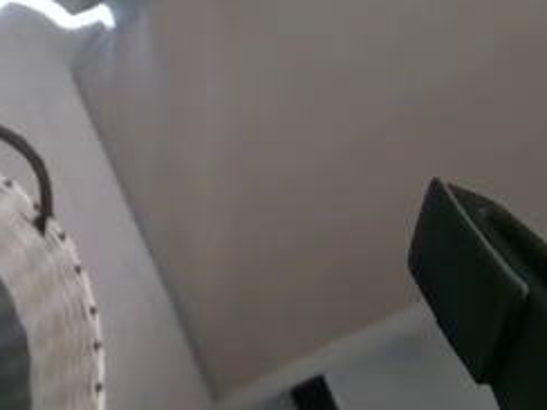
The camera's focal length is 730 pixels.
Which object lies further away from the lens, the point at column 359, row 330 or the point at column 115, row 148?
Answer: The point at column 115, row 148
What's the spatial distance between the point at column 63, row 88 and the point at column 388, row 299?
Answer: 0.75 m
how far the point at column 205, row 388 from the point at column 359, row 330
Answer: 0.34 m
